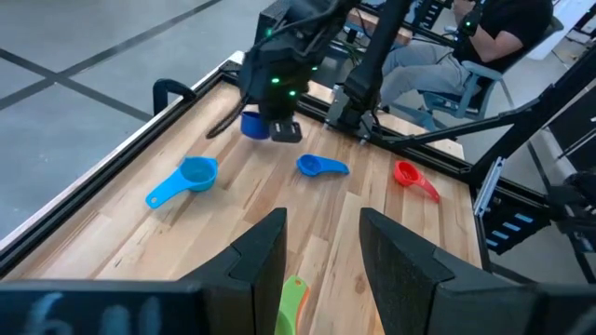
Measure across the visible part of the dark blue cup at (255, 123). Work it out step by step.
Actual size ≈ 5.6 cm
Opposite edges: (255, 112), (255, 139)
Apparent size = 139 - 112 = 27 px
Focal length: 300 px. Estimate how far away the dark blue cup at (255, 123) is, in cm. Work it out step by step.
Depth = focal length × actual size / apparent size = 300 × 5.6 / 27 = 62.2 cm
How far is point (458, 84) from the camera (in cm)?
204.6
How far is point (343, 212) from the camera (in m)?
0.625
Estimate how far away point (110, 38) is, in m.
2.319
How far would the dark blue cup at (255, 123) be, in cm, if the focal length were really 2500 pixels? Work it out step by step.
Depth = focal length × actual size / apparent size = 2500 × 5.6 / 27 = 518.5 cm
